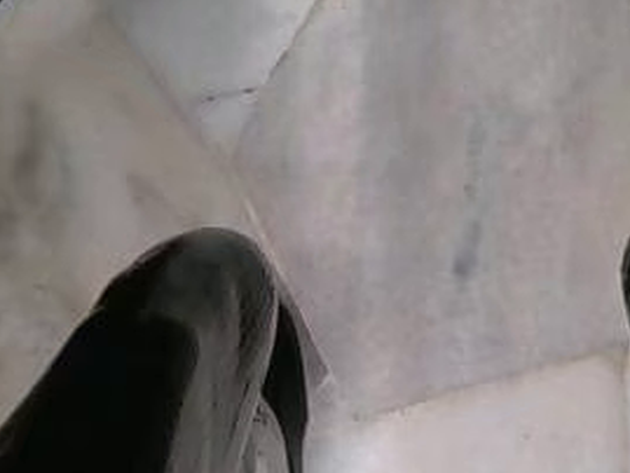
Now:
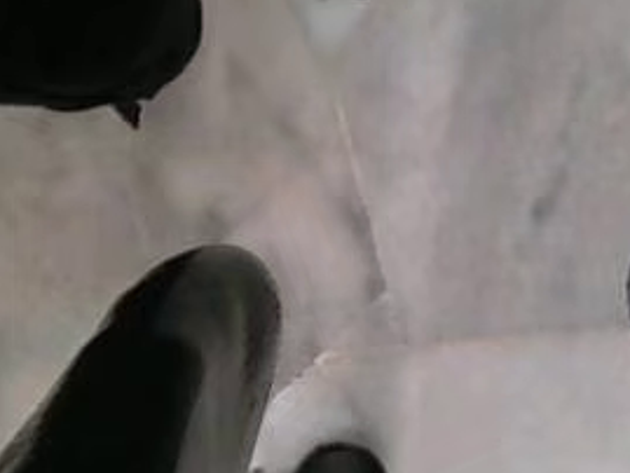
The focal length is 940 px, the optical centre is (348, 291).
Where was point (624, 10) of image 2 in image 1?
[505, 56]
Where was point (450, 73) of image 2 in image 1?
[349, 149]
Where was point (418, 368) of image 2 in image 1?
[372, 440]
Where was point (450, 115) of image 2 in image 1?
[357, 191]
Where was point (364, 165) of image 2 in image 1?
[282, 254]
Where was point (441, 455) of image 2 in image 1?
out of view
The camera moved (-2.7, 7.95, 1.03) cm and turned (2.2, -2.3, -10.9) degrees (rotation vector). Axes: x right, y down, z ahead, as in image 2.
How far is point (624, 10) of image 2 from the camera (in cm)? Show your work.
Same point in image 1: (505, 56)
Lens distortion: small
Without the rotation = (505, 56) rotated by (-2.2, 2.3, 10.9) degrees = (581, 129)
Shift in y = 129 - 10 = 119 px
Pixels from centre = 129 - 291 = -162 px
Depth = (focal length × move down - pixels from centre × move ahead) / shift = (940 × 7.95 - (-162) × 1.03) / 119 = (7473 - (-166.86)) / 119 = 7639.86 / 119 = 64.2 cm
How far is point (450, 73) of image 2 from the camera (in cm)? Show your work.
Same point in image 1: (349, 149)
Lens distortion: small
Without the rotation = (349, 149) rotated by (-2.2, 2.3, 10.9) degrees = (410, 192)
Shift in y = 192 - 73 = 119 px
Pixels from centre = 192 - 291 = -99 px
Depth = (focal length × move down - pixels from centre × move ahead) / shift = (940 × 7.95 - (-99) × 1.03) / 119 = (7473 - (-101.97)) / 119 = 7574.97 / 119 = 63.7 cm
